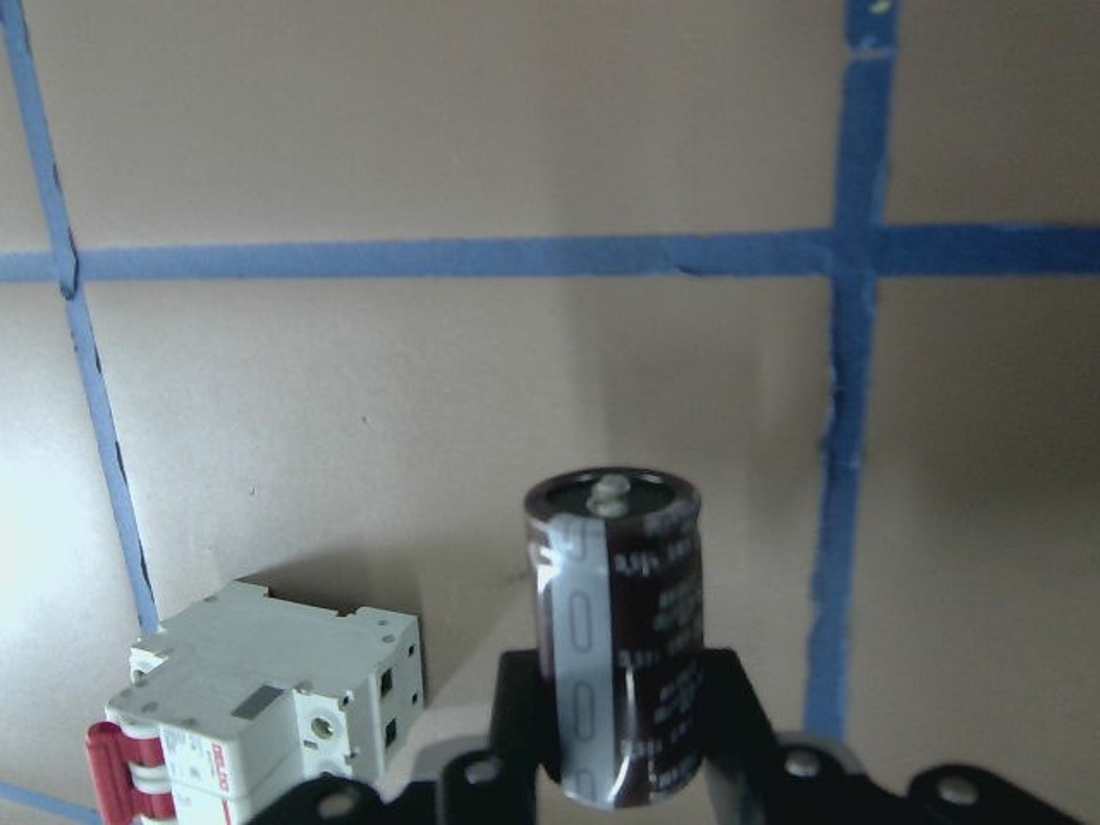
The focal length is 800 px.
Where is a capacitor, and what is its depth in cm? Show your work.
Location: (612, 531)
Edge pixels: (539, 643), (702, 630)
Apparent size = sqrt((702 - 539)**2 + (643 - 630)**2) = 164 px
Physical size ~ 2.7 cm
Depth = focal length * physical size / apparent size = 800 * 2.7 / 164 = 13.2 cm
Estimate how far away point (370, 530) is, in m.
0.243
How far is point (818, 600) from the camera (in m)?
0.199
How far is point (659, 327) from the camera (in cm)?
19.3
